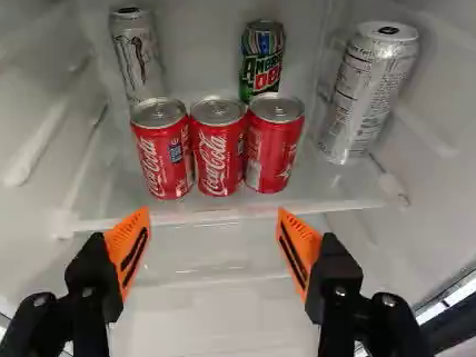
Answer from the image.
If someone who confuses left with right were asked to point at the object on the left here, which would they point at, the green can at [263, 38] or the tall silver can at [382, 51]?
The tall silver can.
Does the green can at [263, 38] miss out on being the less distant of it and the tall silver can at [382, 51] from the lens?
Yes.
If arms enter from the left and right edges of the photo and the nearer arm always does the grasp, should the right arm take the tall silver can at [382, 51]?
Yes.
